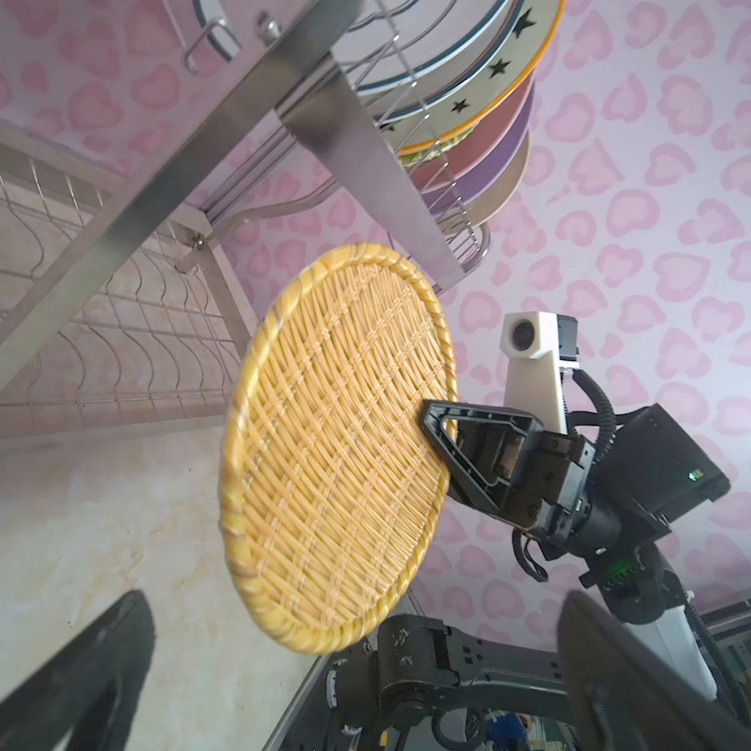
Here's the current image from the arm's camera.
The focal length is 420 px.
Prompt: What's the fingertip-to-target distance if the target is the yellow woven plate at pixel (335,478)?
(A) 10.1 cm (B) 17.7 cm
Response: (A) 10.1 cm

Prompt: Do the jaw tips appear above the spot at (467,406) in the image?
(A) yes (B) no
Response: (B) no

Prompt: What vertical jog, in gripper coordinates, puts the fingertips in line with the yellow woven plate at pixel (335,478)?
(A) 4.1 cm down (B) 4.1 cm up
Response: (A) 4.1 cm down

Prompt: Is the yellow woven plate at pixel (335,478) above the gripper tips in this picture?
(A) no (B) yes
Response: (B) yes

